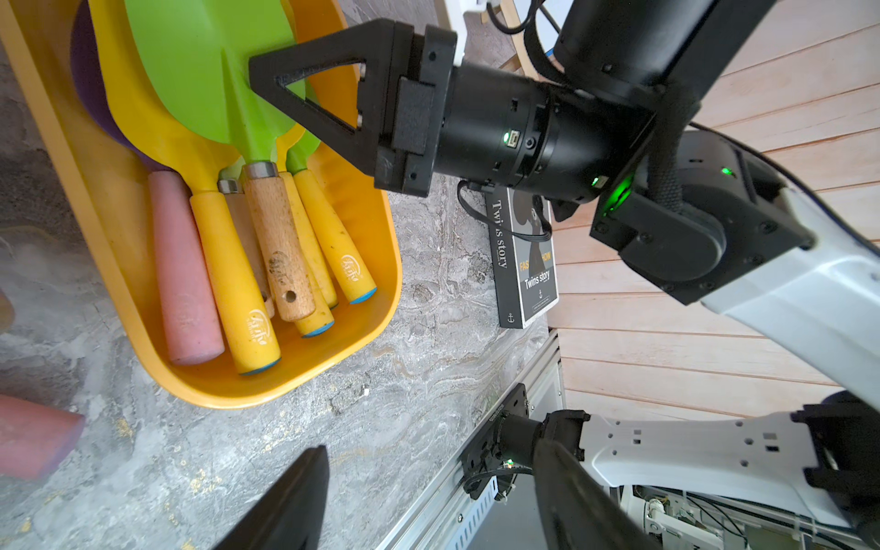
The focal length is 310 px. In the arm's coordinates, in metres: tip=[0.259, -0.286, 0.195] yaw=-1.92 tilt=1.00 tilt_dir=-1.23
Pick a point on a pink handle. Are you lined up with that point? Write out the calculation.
Pink handle: pixel (194, 337)
Going straight down, the gripper lands at: (270, 395)
Offset right in the image: about -0.031 m
Offset up in the image: about 0.029 m
Image right, in the arm's axes = (cos(yaw), sin(yaw)) = (cos(-1.92), sin(-1.92)) = (-0.342, -0.940)
Image up, in the arm's axes = (-sin(yaw), cos(yaw)) = (0.940, -0.342)
Move = offset right * image right + offset up * image up = -0.031 * (-0.342, -0.940) + 0.029 * (0.940, -0.342) = (0.038, 0.019) m
Goal = tip + move = (0.259, -0.286) + (0.038, 0.019) = (0.297, -0.267) m
Length of the move = sqrt(0.038^2 + 0.019^2) = 0.042 m
Lined up (within 0.02 m)? 0.042 >= 0.02, so no
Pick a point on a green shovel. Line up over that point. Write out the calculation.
Green shovel: pixel (197, 39)
Going straight down, the gripper lands at: (270, 395)
Offset right in the image: about -0.045 m
Offset up in the image: about 0.161 m
Image right, in the arm's axes = (cos(yaw), sin(yaw)) = (cos(-1.92), sin(-1.92)) = (-0.342, -0.940)
Image up, in the arm's axes = (-sin(yaw), cos(yaw)) = (0.940, -0.342)
Move = offset right * image right + offset up * image up = -0.045 * (-0.342, -0.940) + 0.161 * (0.940, -0.342) = (0.167, -0.013) m
Goal = tip + move = (0.259, -0.286) + (0.167, -0.013) = (0.426, -0.299) m
Length of the move = sqrt(0.167^2 + (-0.013)^2) = 0.168 m
Lined up already (within 0.02 m)? 0.168 >= 0.02, so no
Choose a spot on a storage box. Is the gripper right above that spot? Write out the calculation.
Storage box: pixel (102, 174)
Going straight down, the gripper lands at: (270, 395)
Offset right in the image: about -0.068 m
Offset up in the image: about 0.110 m
Image right, in the arm's axes = (cos(yaw), sin(yaw)) = (cos(-1.92), sin(-1.92)) = (-0.342, -0.940)
Image up, in the arm's axes = (-sin(yaw), cos(yaw)) = (0.940, -0.342)
Move = offset right * image right + offset up * image up = -0.068 * (-0.342, -0.940) + 0.110 * (0.940, -0.342) = (0.127, 0.026) m
Goal = tip + move = (0.259, -0.286) + (0.127, 0.026) = (0.386, -0.260) m
Length of the move = sqrt(0.127^2 + 0.026^2) = 0.130 m
Lined up (within 0.02 m)? 0.130 >= 0.02, so no
